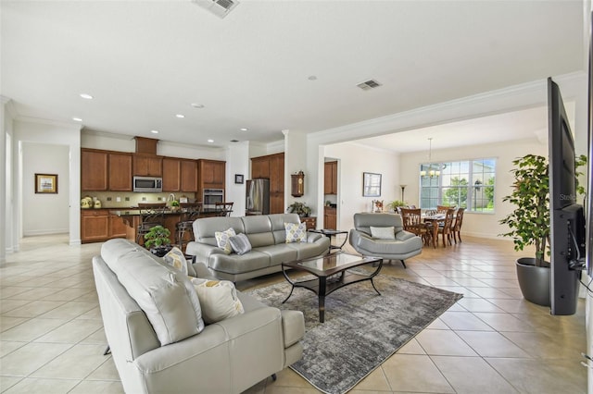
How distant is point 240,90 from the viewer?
155 inches

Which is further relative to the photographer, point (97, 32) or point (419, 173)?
point (419, 173)

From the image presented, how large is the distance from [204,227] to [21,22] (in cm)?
273

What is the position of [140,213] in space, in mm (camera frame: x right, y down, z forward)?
(-3122, 324, 5277)

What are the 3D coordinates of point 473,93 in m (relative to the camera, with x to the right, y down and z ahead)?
(2.71, -1.58, 4.03)

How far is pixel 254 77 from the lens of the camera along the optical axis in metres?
3.49

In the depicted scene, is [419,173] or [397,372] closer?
[397,372]

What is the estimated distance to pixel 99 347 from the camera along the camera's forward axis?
219 cm

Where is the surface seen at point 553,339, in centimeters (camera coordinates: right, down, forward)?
(225, 125, 231)

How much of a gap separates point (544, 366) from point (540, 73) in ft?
11.1

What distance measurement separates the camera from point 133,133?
700 cm

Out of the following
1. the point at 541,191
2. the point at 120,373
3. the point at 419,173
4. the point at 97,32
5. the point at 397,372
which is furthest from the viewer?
the point at 419,173

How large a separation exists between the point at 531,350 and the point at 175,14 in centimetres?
410

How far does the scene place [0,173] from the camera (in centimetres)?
436

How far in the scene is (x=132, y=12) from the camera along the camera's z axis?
224cm

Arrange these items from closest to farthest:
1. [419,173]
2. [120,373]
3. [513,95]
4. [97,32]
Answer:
[120,373], [97,32], [513,95], [419,173]

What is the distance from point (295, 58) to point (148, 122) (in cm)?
432

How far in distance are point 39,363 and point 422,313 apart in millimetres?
3386

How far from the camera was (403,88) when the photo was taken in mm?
3805

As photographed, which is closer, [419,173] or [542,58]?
[542,58]

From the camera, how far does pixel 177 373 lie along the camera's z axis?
1.22 m

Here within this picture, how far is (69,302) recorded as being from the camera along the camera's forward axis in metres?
3.02

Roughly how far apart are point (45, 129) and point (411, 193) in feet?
34.6
